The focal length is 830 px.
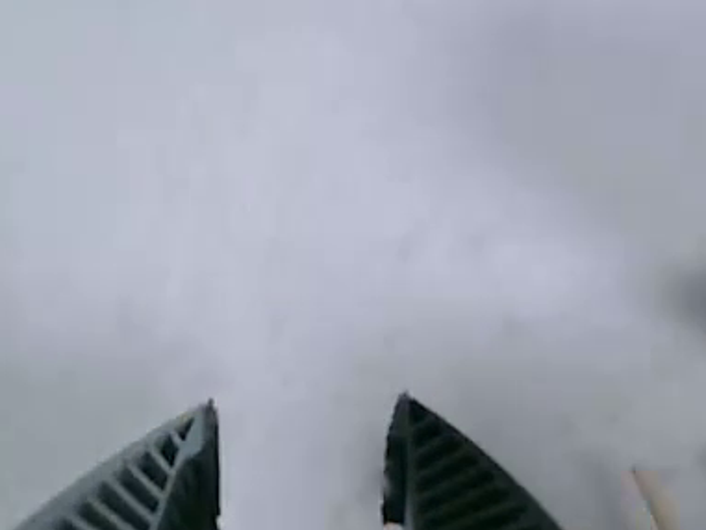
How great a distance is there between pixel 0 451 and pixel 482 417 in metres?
0.13

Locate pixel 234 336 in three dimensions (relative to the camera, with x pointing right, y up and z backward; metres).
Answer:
(-0.033, -0.020, -0.233)

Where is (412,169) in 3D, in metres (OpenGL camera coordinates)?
(0.018, 0.029, -0.261)

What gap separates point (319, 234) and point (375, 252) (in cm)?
1.7

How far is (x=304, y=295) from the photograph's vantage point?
9.43 inches

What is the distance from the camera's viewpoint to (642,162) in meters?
0.26

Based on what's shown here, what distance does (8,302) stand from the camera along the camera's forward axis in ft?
0.78

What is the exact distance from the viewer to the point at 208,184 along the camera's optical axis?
257mm

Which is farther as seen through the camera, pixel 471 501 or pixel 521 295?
pixel 521 295

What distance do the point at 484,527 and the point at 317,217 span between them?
0.16 m

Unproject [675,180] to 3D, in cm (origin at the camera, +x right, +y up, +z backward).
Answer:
(9.5, 2.5, -26.0)

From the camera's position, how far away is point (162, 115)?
27.0 cm

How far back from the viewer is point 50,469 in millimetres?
214

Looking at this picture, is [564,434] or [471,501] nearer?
[471,501]

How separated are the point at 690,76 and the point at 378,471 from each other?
163mm

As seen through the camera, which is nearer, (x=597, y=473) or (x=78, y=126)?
(x=597, y=473)

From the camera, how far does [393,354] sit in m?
0.23

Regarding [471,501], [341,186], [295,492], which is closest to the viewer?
[471,501]

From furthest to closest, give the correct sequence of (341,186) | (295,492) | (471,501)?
(341,186)
(295,492)
(471,501)

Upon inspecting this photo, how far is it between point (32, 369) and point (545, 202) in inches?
6.16

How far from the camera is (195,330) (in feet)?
0.77

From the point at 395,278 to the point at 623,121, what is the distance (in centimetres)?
9.1

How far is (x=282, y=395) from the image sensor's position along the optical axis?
0.23 m
